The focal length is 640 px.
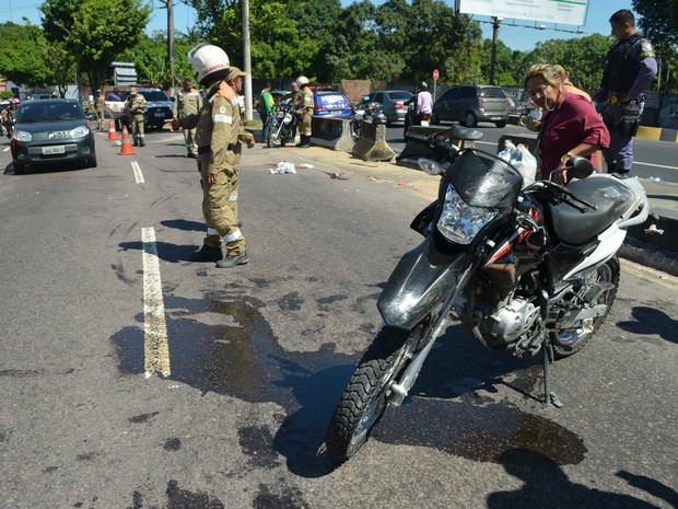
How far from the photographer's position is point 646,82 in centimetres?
599

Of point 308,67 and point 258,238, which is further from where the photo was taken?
point 308,67

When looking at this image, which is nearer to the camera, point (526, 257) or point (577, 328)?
point (526, 257)

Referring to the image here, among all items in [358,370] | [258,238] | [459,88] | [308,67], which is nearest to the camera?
[358,370]

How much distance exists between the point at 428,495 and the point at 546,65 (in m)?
3.24

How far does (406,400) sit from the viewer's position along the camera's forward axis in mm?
3590

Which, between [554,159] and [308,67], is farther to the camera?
[308,67]

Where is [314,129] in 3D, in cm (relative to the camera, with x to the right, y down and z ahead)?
(-75, -379, 1938)

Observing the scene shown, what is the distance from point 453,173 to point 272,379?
169 cm

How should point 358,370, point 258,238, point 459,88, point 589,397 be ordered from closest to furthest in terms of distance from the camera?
1. point 358,370
2. point 589,397
3. point 258,238
4. point 459,88

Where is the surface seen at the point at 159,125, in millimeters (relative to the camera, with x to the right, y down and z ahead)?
(-7454, -5347, 26375)

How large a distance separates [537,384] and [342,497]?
5.36 feet

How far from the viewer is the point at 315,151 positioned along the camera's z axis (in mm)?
17562

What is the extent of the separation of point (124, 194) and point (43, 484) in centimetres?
848

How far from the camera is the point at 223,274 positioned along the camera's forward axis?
6016 mm

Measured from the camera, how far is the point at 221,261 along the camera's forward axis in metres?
6.25

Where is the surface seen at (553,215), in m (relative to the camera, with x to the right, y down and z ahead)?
(1.14, -0.21, 3.39)

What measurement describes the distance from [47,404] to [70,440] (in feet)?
1.50

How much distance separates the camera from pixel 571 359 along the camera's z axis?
164 inches

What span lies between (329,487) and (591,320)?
7.06 feet

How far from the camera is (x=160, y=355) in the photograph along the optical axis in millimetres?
4156

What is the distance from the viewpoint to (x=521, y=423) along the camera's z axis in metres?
3.40

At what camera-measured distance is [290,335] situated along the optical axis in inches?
177
